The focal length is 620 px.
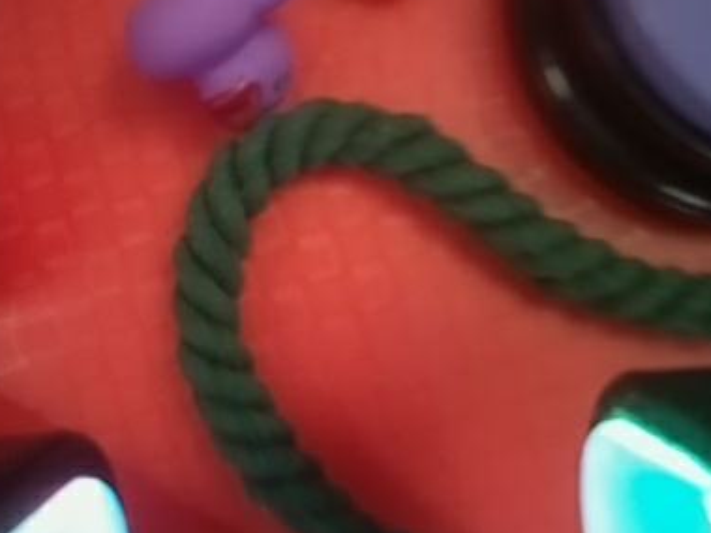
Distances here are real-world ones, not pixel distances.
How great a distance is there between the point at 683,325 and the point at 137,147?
0.105m

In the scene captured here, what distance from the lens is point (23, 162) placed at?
0.116 meters

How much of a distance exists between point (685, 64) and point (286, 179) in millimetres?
67

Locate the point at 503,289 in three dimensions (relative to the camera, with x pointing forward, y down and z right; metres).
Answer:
(0.116, 0.004, 0.028)

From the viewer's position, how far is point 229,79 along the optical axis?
0.328ft

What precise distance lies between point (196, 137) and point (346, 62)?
1.25 inches

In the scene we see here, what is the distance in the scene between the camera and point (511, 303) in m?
0.116

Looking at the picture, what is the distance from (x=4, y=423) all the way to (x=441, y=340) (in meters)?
0.082

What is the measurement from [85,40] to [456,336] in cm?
9.1

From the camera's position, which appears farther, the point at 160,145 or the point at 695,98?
the point at 160,145

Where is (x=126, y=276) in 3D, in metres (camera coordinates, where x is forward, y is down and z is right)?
(0.115, 0.002, -0.043)

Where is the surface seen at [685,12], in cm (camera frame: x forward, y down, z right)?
(8.9, -3.8, 5.0)

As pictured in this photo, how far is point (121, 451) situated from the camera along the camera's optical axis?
4.52 inches

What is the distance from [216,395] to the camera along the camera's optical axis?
0.355ft

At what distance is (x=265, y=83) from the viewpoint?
0.103 metres

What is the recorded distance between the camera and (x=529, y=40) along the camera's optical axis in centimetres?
10.9

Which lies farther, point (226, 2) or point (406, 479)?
point (406, 479)

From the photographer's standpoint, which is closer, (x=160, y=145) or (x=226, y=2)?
(x=226, y=2)

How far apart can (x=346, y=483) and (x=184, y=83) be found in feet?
0.265

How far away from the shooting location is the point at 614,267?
10.8 centimetres

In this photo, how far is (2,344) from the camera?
0.377ft
